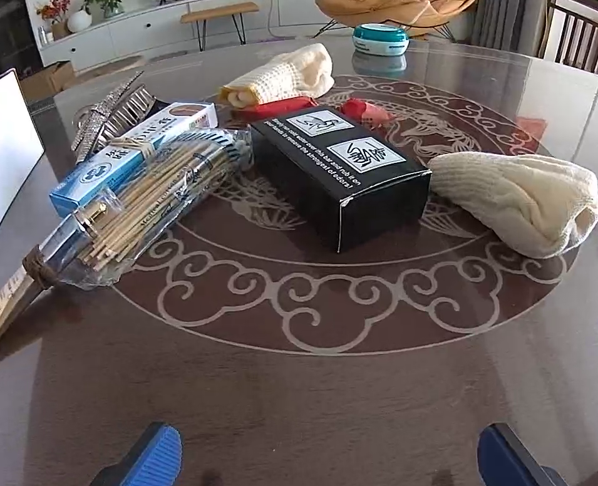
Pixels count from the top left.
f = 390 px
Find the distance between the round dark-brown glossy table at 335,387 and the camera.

Approximately 14.3 centimetres.

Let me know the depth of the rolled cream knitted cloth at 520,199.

Approximately 16.8 centimetres.

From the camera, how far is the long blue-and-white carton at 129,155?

Approximately 24.5 centimetres.

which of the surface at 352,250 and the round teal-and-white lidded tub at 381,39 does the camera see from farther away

The round teal-and-white lidded tub at 381,39.

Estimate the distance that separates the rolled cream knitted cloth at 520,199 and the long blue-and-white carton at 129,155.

Approximately 24.0 centimetres.

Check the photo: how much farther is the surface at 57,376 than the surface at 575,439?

Approximately 3.7 centimetres.

